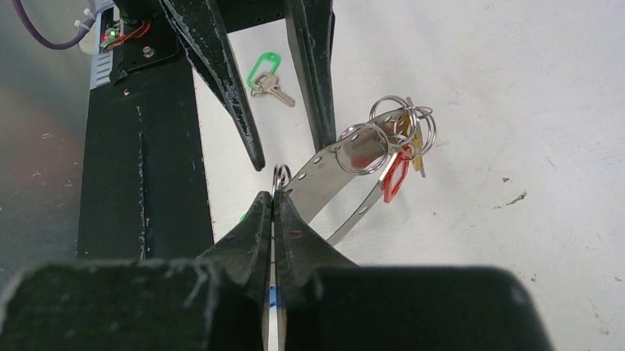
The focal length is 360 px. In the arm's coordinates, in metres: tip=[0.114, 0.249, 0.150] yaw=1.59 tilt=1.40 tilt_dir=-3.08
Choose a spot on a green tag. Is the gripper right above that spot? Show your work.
Green tag: pixel (270, 58)
Spot straight below the gripper: (314, 268)
Offset right in the image ≈ -0.035 m
Offset up in the image ≈ 0.215 m
Image right, in the arm's axes = (cos(yaw), sin(yaw)) = (cos(1.59), sin(1.59)) = (-0.019, 1.000)
Image up, in the arm's axes = (-sin(yaw), cos(yaw)) = (-1.000, -0.019)
Move = offset right · image right + offset up · image up = -0.035 · (-0.019, 1.000) + 0.215 · (-1.000, -0.019) = (-0.214, -0.039) m
Goal = tip + move = (0.114, 0.249) + (-0.214, -0.039) = (-0.100, 0.210) m
Distance to move = √((-0.214)² + (-0.039)²) = 0.218 m
Lined up (within 0.02 m)? 0.218 ≥ 0.02, so no
